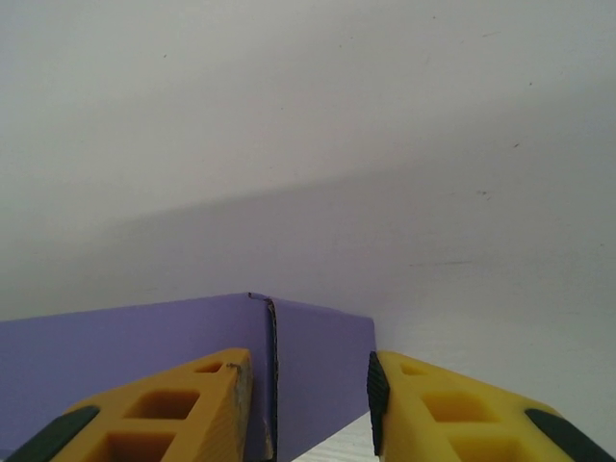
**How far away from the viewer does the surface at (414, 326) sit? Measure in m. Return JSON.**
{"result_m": 0.177}

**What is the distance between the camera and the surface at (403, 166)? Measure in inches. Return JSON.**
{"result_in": 7.5}

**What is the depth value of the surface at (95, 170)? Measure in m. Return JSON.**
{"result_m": 0.283}

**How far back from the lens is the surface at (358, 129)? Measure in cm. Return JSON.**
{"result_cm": 20.2}

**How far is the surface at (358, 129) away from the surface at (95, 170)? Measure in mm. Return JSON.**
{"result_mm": 206}

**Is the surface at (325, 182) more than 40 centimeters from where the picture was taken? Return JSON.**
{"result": false}

